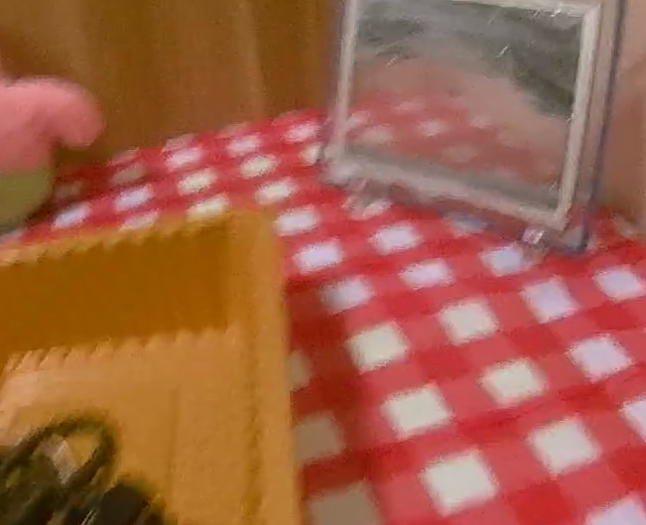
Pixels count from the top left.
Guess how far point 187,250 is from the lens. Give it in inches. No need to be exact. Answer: 16 in
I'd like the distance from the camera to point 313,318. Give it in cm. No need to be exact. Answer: 43 cm
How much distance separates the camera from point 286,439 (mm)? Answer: 252 mm
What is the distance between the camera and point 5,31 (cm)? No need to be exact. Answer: 61 cm
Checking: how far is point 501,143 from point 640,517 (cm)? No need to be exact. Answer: 26 cm
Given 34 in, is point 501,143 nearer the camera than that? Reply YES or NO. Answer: YES
